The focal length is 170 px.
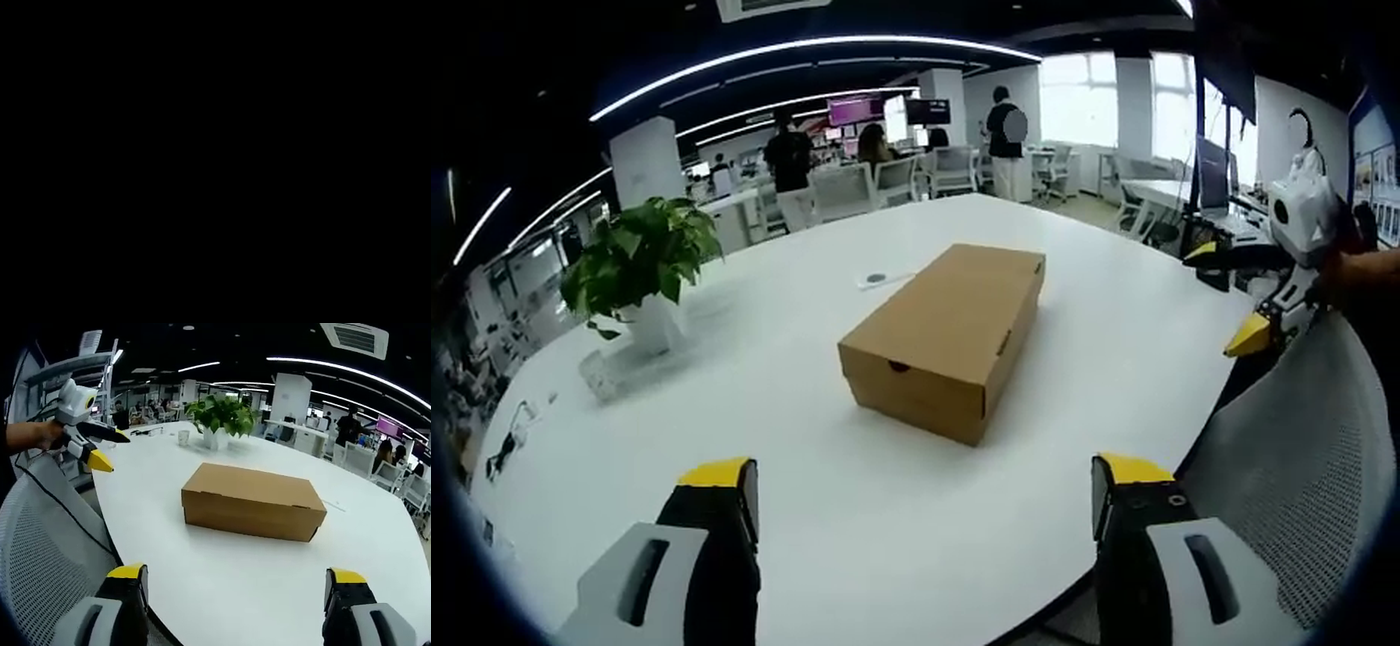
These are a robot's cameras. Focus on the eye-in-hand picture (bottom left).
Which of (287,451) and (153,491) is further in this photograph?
(287,451)

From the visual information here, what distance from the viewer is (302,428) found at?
9.653ft

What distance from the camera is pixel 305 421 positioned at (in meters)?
4.767

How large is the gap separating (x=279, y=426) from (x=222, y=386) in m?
2.886

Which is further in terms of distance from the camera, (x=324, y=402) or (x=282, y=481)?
(x=324, y=402)

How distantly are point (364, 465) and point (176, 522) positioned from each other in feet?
7.290

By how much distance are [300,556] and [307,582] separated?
6.6cm

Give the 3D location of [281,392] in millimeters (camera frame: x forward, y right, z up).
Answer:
(4723, 2161, 3235)

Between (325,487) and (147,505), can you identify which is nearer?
(147,505)

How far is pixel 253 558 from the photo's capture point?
0.937ft

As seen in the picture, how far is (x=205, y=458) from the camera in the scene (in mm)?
754

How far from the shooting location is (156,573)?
0.244 m

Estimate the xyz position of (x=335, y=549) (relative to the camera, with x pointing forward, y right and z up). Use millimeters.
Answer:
(288, 275, -152)

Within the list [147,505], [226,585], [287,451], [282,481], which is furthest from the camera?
[287,451]

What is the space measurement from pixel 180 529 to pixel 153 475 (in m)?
0.297

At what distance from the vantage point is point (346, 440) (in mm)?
2007

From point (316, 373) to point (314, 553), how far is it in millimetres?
5762

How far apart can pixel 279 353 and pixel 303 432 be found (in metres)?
2.385

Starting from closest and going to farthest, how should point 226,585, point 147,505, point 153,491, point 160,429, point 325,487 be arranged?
1. point 226,585
2. point 147,505
3. point 153,491
4. point 325,487
5. point 160,429

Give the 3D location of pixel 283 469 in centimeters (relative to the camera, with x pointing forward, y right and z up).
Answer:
(69.8, 30.2, 6.7)

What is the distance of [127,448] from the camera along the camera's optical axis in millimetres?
885

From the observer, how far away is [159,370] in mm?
5048

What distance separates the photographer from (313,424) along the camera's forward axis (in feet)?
15.007
